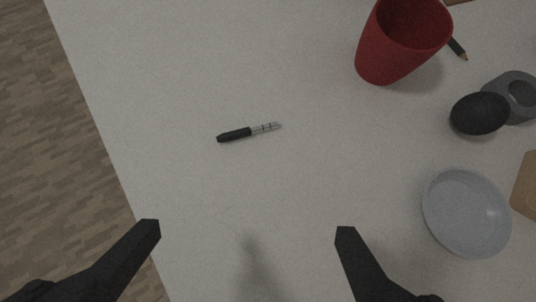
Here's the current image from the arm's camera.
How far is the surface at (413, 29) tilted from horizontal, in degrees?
83
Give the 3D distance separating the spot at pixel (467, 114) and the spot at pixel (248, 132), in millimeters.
209
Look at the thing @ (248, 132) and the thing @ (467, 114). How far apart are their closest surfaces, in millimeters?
175
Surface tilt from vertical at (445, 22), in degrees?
1
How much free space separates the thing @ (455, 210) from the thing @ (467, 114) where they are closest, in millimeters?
34
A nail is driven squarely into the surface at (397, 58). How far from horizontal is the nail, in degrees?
3
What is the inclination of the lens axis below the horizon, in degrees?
72
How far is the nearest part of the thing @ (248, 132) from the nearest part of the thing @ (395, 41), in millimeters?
108
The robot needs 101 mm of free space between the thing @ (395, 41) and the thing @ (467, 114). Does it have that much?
no
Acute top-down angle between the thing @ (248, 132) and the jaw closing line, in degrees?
18
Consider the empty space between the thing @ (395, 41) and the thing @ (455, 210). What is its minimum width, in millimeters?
99
